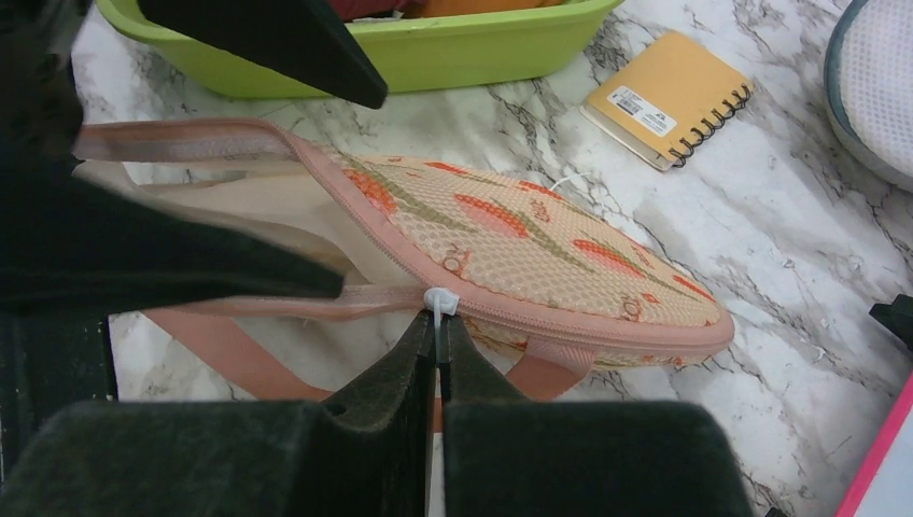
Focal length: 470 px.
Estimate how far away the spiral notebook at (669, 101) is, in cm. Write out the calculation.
Real size ~ 8.3 cm
Opposite edges: (631, 61), (706, 139)
Size in pixels = sqrt((706 - 631)**2 + (139 - 61)**2) = 108 px
Distance from the camera = focal length * real size / size in pixels = 470 * 8.3 / 108 = 36.1 cm
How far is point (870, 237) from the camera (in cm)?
30.9
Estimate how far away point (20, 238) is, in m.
0.07
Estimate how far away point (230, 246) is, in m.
0.10
